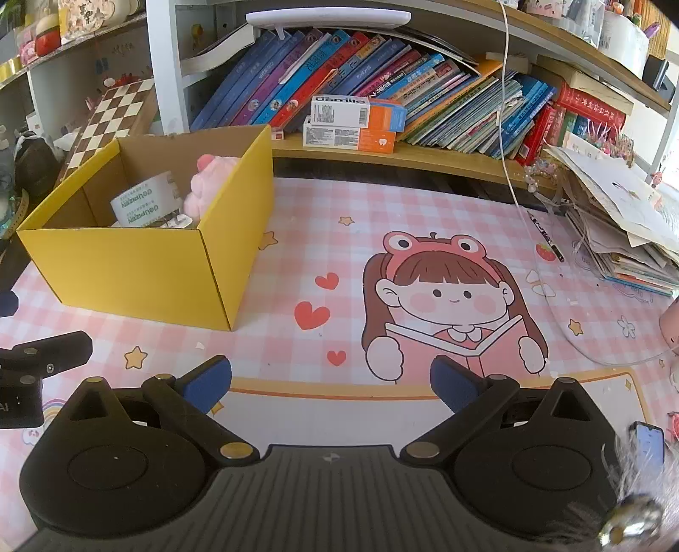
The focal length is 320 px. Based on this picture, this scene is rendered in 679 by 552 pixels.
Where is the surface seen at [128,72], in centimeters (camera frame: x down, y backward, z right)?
(-54.2, -55.6, -51.8)

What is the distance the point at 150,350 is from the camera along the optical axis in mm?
262

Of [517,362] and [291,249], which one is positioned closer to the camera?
[517,362]

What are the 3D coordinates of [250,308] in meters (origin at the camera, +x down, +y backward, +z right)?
(0.025, -0.305, -0.078)

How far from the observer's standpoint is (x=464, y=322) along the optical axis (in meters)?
0.304

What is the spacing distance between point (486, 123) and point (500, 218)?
18.7 cm

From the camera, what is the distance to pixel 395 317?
305 mm

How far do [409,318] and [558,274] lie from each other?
0.846 ft

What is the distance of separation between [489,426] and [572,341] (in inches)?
13.11

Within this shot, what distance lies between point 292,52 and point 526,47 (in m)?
0.495

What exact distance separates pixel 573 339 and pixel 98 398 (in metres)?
0.420

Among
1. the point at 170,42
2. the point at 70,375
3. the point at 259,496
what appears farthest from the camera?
the point at 170,42

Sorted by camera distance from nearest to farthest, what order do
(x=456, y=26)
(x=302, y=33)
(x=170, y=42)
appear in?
(x=170, y=42)
(x=302, y=33)
(x=456, y=26)

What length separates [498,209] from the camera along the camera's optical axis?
46.1 centimetres

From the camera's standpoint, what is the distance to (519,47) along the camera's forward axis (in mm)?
436

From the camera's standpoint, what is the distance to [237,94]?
46.0cm

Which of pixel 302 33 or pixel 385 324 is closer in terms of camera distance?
pixel 385 324

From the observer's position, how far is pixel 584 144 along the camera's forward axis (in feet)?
1.385

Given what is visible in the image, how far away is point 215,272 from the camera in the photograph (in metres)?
0.231

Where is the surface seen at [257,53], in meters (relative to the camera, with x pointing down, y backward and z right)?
(-0.376, -0.410, -0.118)

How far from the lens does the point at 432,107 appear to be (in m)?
0.453

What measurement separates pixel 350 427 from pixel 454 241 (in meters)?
0.279

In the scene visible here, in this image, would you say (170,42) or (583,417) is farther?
(170,42)
